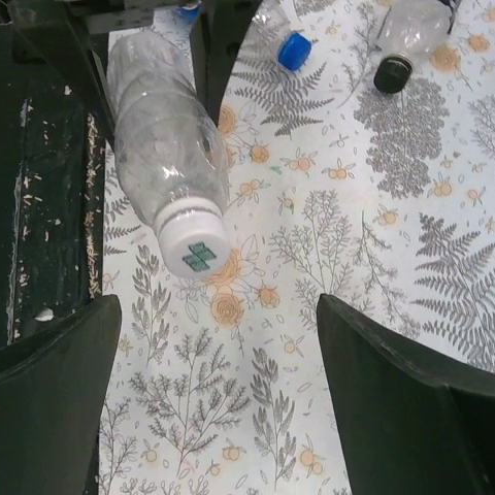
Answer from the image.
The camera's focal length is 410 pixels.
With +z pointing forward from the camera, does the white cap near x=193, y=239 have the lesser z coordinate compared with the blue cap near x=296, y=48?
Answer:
yes
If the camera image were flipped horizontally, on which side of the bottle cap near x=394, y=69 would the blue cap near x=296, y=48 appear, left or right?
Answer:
right
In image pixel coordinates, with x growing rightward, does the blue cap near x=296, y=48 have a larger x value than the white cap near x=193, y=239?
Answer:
yes
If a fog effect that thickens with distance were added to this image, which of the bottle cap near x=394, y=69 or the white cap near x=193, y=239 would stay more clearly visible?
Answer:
the white cap
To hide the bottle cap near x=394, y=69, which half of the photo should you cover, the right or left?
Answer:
right
